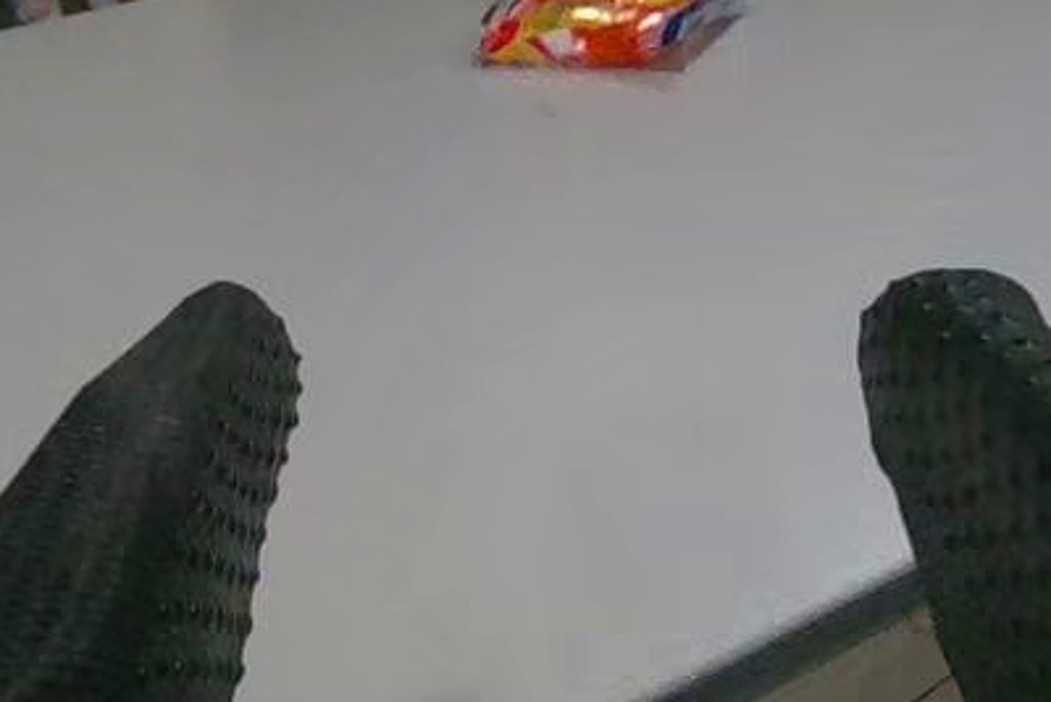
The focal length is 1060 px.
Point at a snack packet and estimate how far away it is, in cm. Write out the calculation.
Position in the image: (658, 6)
Opposite edges: (496, 5), (745, 10)
Span in the image = √((745 − 496)² + (10 − 5)²) = 249 px
Physical span ≈ 12.8 cm
Depth = focal length × physical span ÷ span in the image = 1060 × 12.8 ÷ 249 = 54.5 cm
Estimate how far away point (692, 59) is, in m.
0.501
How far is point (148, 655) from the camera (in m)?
0.065
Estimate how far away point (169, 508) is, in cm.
7.0
